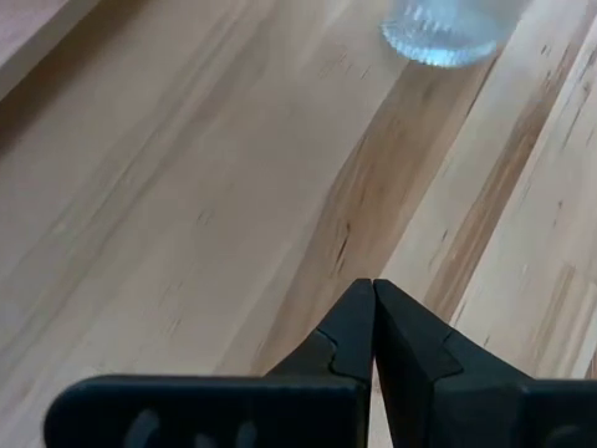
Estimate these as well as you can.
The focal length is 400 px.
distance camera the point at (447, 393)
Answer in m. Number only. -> 0.053
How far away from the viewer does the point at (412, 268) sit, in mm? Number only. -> 196
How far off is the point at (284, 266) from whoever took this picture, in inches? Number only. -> 7.3
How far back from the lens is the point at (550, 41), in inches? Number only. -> 9.2
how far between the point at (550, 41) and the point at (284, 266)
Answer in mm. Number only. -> 213
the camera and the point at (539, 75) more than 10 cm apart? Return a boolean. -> true
